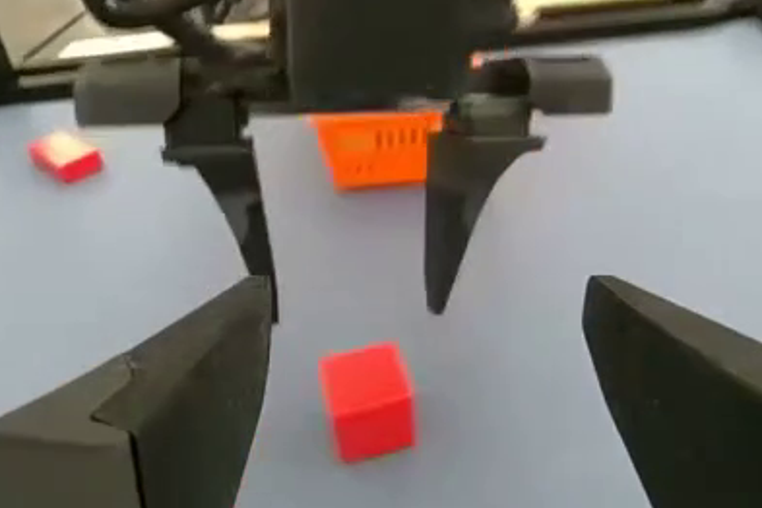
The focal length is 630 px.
### Moving the orange bin @ x=375, y=142 so it sits at the small red cube @ x=367, y=384: farther from the camera, or closer to the camera?
A) closer B) farther
A

### Which way, up or down in the image, would the orange bin @ x=375, y=142 have to slide to end up at the small red cube @ x=367, y=384?
A) up B) down
B

### Is the small red cube @ x=367, y=384 less than 6cm in width?
A) Yes B) No
A

